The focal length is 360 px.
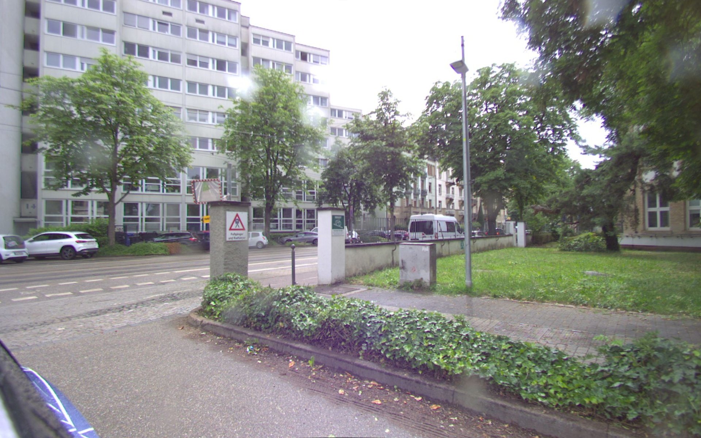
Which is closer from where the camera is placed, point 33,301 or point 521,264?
point 33,301

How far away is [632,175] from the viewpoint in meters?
14.9

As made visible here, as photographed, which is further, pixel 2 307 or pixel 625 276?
pixel 625 276

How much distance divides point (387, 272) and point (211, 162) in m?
32.2

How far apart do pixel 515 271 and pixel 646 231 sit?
16.7 m

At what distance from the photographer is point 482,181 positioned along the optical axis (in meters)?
27.1

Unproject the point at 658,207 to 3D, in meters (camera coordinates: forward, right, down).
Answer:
(20.61, 17.72, -0.56)

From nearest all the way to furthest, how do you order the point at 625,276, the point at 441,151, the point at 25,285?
the point at 625,276
the point at 25,285
the point at 441,151

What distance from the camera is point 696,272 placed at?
31.4 ft

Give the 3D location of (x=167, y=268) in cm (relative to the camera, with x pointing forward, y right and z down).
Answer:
(1547, -756, 210)

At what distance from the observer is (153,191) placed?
35.8 m

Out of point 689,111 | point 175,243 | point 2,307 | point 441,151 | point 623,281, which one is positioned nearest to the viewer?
point 689,111

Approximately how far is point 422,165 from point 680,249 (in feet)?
43.6

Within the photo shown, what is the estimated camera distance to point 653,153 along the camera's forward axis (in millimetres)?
14005

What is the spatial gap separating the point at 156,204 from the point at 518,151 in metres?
33.1

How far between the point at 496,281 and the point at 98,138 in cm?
2753

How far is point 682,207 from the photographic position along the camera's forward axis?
19.5 meters

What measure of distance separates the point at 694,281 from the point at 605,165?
10191 mm

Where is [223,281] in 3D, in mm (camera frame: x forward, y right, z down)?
(11480, -3835, 1951)

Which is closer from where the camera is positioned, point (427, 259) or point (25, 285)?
point (427, 259)

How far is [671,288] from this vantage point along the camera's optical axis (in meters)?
6.82

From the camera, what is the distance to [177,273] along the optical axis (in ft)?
44.3

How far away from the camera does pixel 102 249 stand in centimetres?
2693
